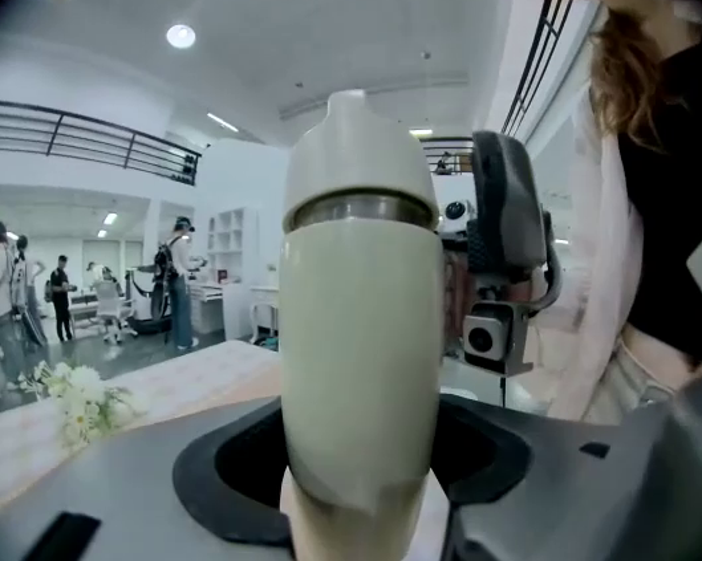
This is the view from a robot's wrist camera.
Query: Measure the lid @ (358, 155) to the spot at pixel (291, 375), straight line. Give it in inches.
Result: About 5.4 inches
Query: Measure the spot at pixel (323, 147) to the spot at pixel (211, 242), straight line. Give it in inches.
Result: About 148.7 inches
Query: Measure the spot at pixel (386, 300) to the spot at pixel (210, 462), straight line. Give it in inches.
Result: About 7.2 inches
Query: Measure the spot at pixel (300, 154) to the spot at pixel (275, 244), straight line. Give it in inches.
Result: About 111.8 inches
Query: Compare the depth of the spot at pixel (211, 242) and the spot at pixel (386, 300). Which is farther?
Result: The spot at pixel (211, 242)
